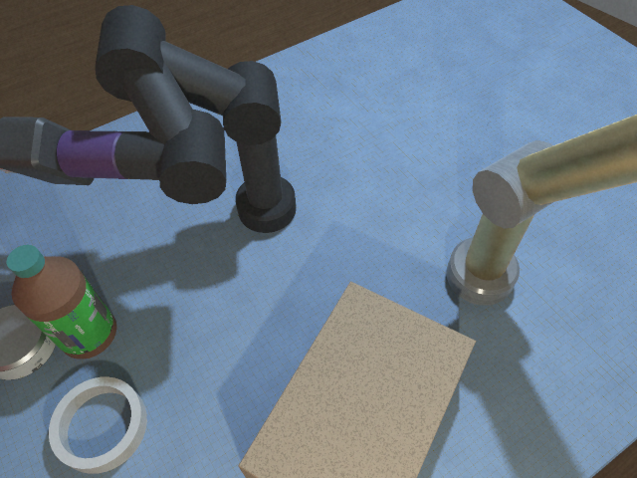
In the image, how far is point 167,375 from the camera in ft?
2.072

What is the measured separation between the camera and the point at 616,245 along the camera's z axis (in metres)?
0.721

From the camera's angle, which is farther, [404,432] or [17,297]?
[17,297]

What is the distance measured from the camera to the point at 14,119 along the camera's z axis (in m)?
0.524

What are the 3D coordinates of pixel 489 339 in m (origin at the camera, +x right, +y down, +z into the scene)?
(0.204, 0.119, 0.650)

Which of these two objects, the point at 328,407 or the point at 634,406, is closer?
the point at 328,407

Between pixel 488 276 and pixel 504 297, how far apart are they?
4.1 cm

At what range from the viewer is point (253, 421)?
0.601 m

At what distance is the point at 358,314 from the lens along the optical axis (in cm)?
57.8

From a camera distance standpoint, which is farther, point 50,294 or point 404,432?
point 50,294

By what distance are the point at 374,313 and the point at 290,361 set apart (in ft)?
0.421

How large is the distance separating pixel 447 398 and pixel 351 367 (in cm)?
9.6

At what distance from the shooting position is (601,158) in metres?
0.416

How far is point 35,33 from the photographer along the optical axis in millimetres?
2279

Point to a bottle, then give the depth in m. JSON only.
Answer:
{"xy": [61, 302], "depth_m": 0.550}

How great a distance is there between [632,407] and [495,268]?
0.690ft

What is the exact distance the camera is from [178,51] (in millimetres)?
537

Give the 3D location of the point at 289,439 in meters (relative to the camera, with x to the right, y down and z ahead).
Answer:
(-0.027, 0.187, 0.507)
